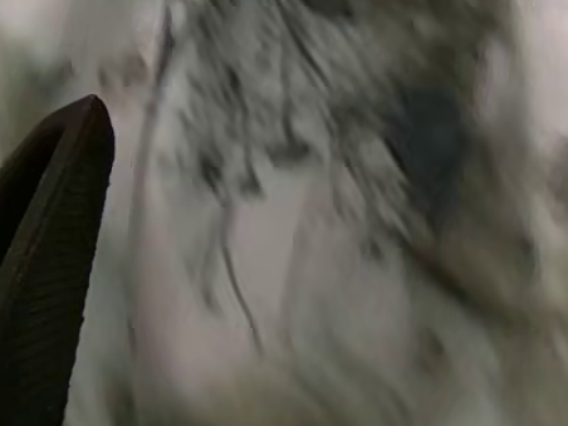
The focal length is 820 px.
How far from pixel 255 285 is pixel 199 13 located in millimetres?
56

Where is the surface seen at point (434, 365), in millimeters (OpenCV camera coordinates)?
(29, 29, 158)

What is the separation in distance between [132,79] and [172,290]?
0.139 feet

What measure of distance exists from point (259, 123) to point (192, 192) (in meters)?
0.019

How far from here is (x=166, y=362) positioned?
0.495ft

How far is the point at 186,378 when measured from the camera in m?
0.151

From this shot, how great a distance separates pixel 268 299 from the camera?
0.157m

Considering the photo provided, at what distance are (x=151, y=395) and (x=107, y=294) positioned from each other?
2.0cm

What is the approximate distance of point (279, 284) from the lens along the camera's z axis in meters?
0.158

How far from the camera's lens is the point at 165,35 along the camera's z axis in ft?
0.537

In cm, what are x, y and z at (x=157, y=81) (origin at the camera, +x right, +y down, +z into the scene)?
(-2.5, -2.6, 16.3)

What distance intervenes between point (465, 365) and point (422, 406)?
0.012 m

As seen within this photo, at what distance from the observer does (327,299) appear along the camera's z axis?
15.8cm

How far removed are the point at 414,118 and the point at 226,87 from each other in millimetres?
39

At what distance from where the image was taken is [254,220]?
16.0 cm

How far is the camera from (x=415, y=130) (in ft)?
0.545

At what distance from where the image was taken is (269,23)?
167 millimetres

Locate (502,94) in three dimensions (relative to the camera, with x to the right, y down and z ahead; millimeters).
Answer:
(46, -25, 171)
